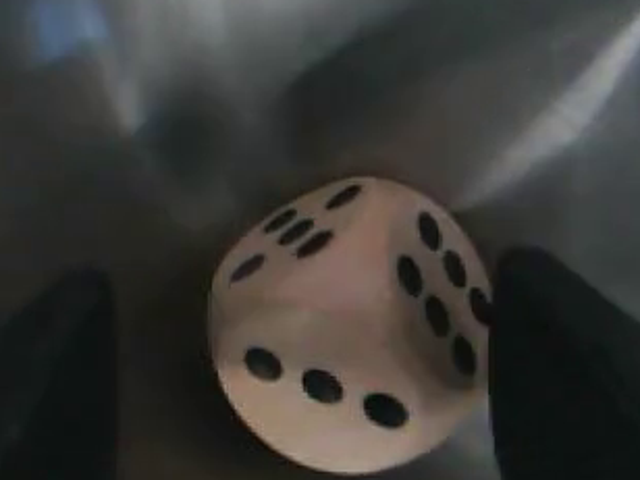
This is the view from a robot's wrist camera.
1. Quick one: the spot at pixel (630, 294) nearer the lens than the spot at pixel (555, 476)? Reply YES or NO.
NO
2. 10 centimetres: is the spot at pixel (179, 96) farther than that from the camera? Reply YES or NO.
YES
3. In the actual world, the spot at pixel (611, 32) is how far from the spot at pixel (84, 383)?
Just about 7.5 centimetres.
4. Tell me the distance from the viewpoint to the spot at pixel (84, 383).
About 10.4 centimetres from the camera.
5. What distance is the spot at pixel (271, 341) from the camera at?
It's about 13.0 centimetres away.
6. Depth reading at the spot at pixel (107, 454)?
11.6 centimetres or so.
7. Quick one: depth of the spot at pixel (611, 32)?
The depth is 12.7 centimetres.
